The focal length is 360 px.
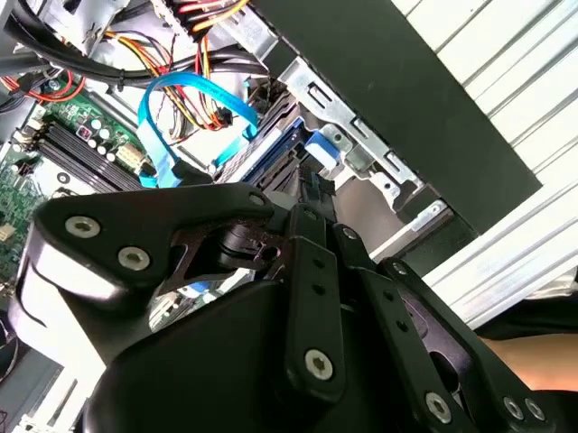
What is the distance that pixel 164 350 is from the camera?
61 mm

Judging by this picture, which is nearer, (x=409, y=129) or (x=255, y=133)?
(x=409, y=129)

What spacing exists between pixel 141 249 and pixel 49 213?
0.061 ft

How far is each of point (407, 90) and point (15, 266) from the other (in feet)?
1.407

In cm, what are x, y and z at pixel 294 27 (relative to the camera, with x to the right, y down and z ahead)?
(0.3, -7.0, 13.2)

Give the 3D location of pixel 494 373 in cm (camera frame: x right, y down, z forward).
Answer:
(5.2, 4.0, 8.8)

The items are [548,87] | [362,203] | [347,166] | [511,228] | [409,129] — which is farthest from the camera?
[511,228]

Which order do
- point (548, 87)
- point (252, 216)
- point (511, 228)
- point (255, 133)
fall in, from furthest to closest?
point (511, 228) → point (548, 87) → point (255, 133) → point (252, 216)

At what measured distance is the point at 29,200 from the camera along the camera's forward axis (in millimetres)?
343

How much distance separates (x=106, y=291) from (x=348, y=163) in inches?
5.30

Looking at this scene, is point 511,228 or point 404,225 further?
point 511,228

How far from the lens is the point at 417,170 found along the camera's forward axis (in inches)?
6.25

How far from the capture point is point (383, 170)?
0.175 m

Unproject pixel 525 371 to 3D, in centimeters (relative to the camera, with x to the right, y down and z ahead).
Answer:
(27.4, 18.0, 40.7)

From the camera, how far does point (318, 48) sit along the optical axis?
135 millimetres

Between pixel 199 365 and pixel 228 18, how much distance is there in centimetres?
12.5

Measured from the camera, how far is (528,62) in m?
0.295

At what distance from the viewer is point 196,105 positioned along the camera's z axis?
0.817 feet

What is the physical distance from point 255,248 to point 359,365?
0.163ft

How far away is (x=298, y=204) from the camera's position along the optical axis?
12.5 centimetres

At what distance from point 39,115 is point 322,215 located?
285 mm

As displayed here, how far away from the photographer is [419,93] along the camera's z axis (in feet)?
0.468

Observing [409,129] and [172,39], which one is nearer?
[409,129]
